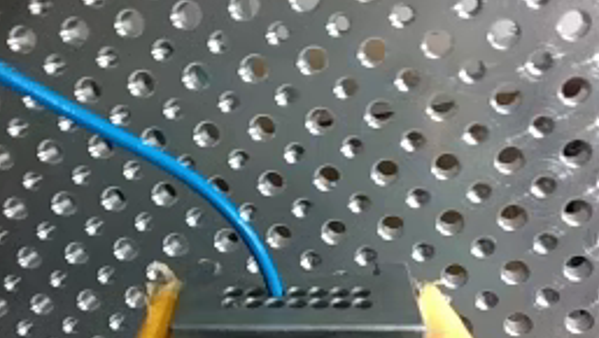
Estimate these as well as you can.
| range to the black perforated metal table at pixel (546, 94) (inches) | 8.9 |
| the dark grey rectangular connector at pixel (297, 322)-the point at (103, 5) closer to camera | dark grey rectangular connector at pixel (297, 322) |
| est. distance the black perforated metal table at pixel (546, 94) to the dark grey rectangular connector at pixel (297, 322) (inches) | 5.5 |
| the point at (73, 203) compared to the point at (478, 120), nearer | point at (478, 120) |
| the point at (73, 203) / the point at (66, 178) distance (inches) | 0.5 |
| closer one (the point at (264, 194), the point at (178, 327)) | point at (178, 327) |
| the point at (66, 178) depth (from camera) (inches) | 10.2 |
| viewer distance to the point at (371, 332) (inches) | 4.6 |
